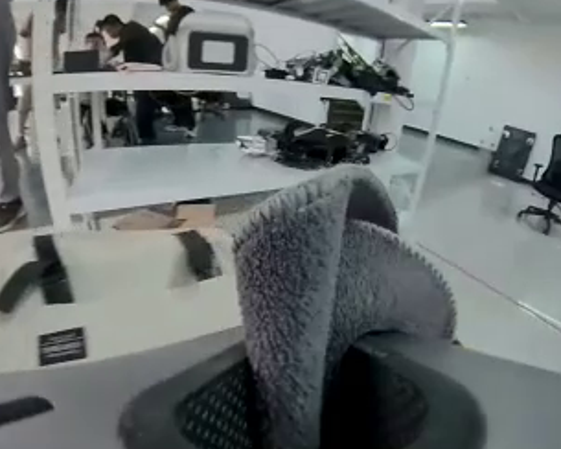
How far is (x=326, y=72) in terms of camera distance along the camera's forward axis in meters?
1.09

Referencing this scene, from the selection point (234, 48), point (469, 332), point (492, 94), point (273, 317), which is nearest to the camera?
point (273, 317)

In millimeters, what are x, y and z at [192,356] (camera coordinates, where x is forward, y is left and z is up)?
(82, 27, -40)

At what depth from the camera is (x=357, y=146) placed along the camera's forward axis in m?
1.59

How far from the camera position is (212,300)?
0.27 m

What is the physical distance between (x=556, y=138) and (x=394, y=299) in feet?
12.42

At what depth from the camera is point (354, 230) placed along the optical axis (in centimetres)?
8.4

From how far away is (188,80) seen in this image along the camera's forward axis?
771 mm

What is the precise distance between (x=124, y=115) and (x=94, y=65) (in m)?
1.72

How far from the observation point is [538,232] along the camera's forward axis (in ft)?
7.14

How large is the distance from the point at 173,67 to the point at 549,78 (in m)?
5.39

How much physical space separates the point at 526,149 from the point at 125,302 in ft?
17.60

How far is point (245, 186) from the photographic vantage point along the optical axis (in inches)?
42.04

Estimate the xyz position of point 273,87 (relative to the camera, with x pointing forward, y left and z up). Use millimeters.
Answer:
(926, 34, 493)

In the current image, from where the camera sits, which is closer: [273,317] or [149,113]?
[273,317]

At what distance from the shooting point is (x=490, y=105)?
12.544 feet

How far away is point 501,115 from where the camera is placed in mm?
3703

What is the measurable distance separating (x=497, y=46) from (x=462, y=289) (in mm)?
4760

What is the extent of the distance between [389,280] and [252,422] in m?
0.07

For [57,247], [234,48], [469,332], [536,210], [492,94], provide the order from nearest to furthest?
1. [57,247]
2. [234,48]
3. [469,332]
4. [536,210]
5. [492,94]

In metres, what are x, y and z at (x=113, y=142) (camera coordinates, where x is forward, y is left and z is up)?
(2.156, 1.453, 0.663)

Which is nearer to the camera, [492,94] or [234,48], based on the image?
[234,48]

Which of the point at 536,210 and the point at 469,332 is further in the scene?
the point at 536,210
